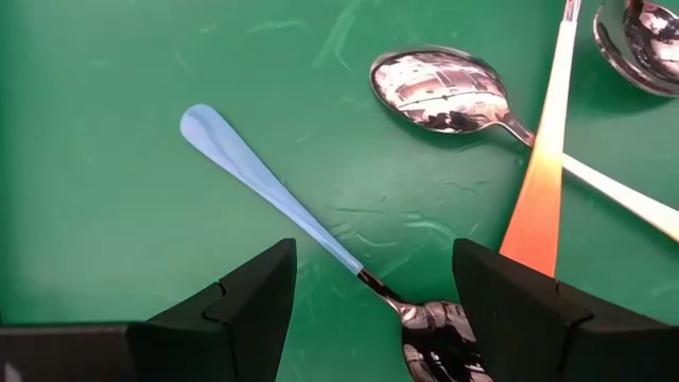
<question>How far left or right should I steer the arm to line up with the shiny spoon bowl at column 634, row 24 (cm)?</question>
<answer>right: 8.3 centimetres</answer>
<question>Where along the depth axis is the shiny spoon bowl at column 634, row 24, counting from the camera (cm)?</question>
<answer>10.8 centimetres</answer>
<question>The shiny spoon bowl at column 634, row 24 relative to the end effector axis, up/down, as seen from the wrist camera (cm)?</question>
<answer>up: 6.9 centimetres</answer>
